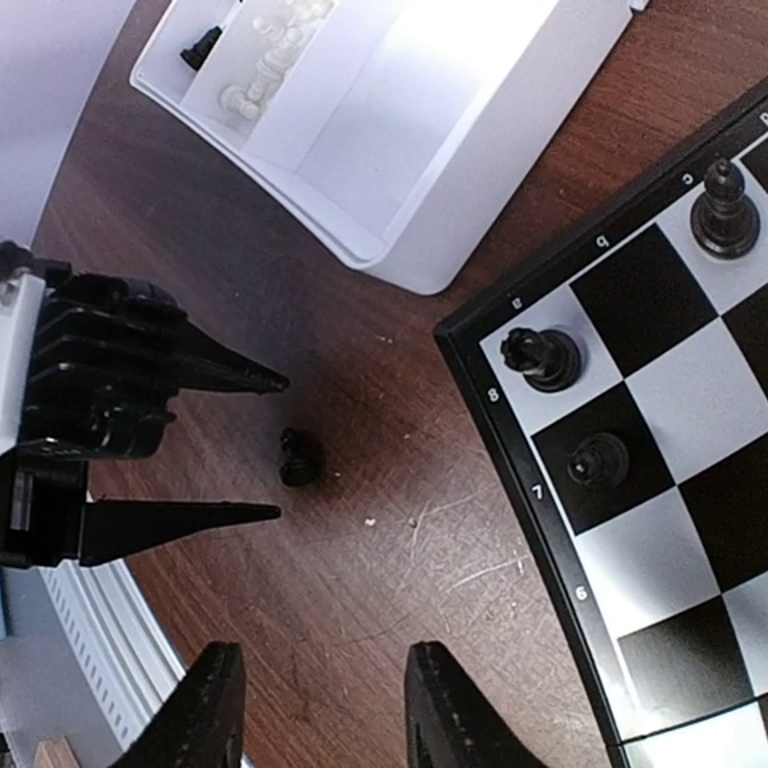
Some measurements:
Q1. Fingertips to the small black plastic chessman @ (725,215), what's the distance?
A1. 13.0 cm.

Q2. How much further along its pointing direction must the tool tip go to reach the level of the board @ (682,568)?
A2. 2.1 cm.

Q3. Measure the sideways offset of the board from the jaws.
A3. Right: 9.2 cm.

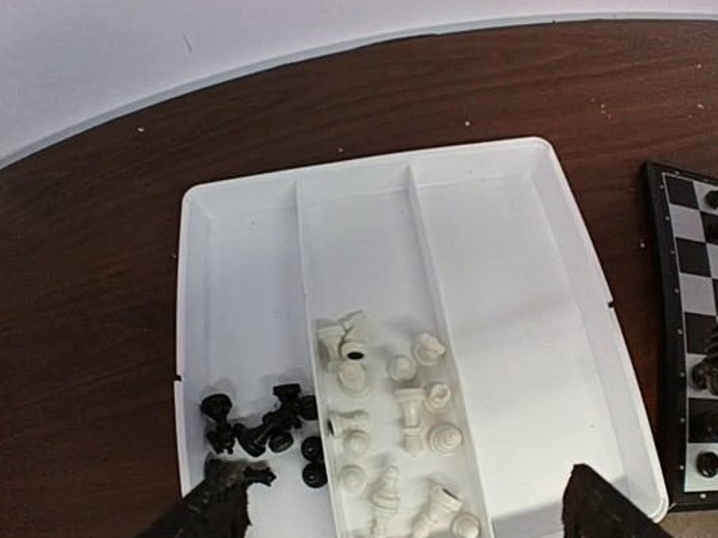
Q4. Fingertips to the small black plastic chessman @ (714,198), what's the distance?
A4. 36.9 cm.

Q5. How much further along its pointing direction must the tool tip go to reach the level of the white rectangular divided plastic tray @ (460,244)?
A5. 23.3 cm.

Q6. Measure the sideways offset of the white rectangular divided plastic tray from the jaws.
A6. Right: 3.8 cm.

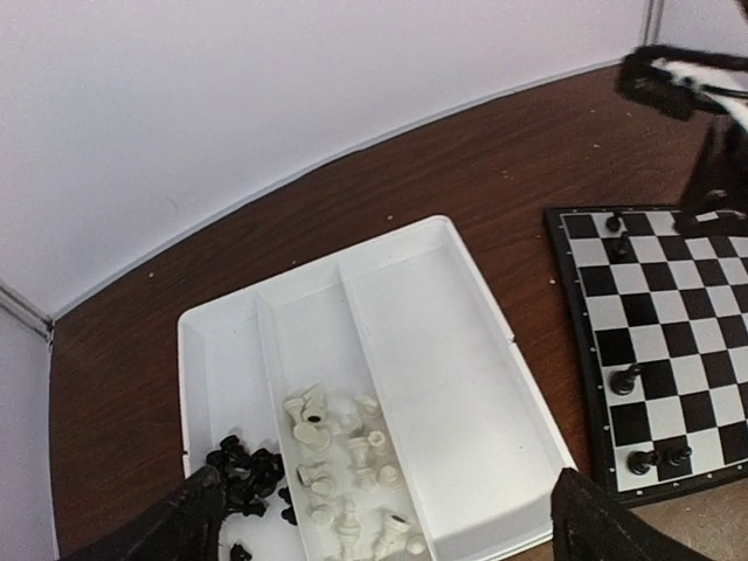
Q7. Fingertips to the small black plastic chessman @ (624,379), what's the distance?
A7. 22.9 cm.

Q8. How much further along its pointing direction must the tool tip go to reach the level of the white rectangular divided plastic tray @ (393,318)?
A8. 23.8 cm.

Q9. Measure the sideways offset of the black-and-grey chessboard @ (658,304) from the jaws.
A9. Right: 23.3 cm.

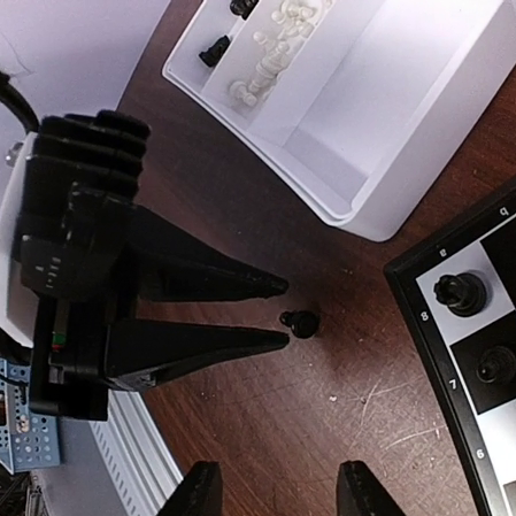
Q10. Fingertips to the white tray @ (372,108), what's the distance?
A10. 19.3 cm.

